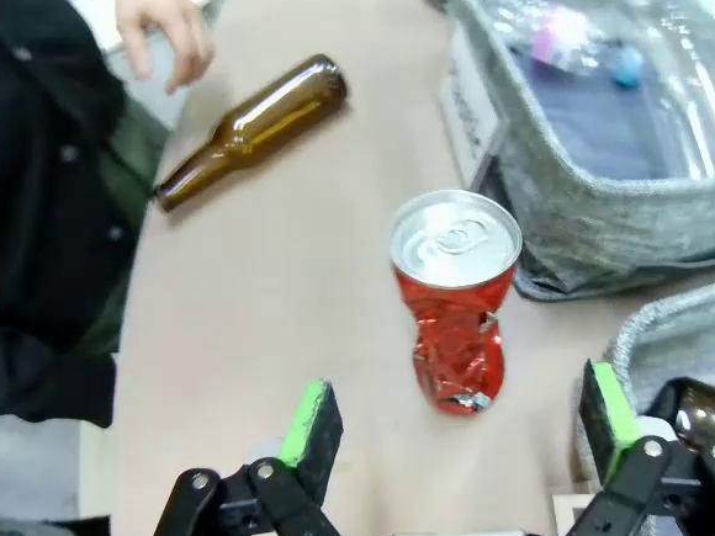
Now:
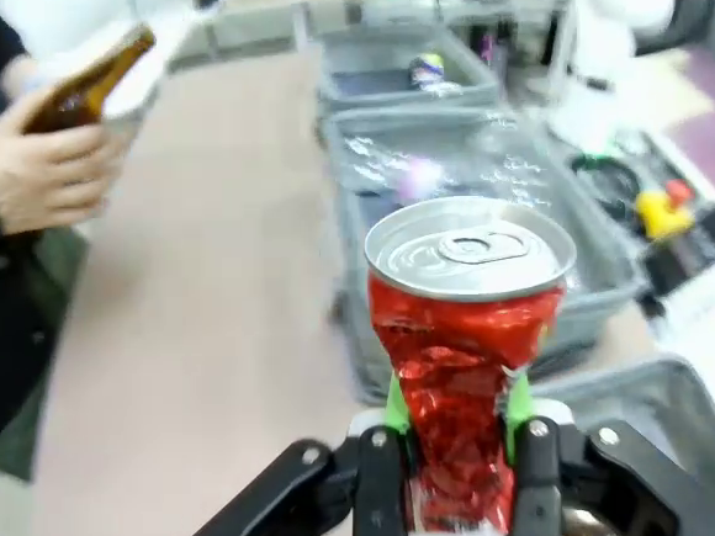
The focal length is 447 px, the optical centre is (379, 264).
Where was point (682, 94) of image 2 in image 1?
out of view
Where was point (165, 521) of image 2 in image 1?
hidden
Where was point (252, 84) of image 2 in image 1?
out of view
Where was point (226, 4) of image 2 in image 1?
out of view
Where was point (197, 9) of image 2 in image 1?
out of view
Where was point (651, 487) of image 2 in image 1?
on the gripper
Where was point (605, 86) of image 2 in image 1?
out of view
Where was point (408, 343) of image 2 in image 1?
on the gripper
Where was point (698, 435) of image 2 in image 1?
out of view
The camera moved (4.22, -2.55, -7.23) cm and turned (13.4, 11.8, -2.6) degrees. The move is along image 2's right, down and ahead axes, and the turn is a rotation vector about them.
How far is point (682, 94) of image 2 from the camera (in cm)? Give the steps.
Same point in image 1: out of view, so can't triangulate
Depth by eye ~ 82.1 cm
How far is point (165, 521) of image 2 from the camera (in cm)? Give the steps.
Same point in image 1: hidden, so can't triangulate
Depth by eye ~ 27.1 cm
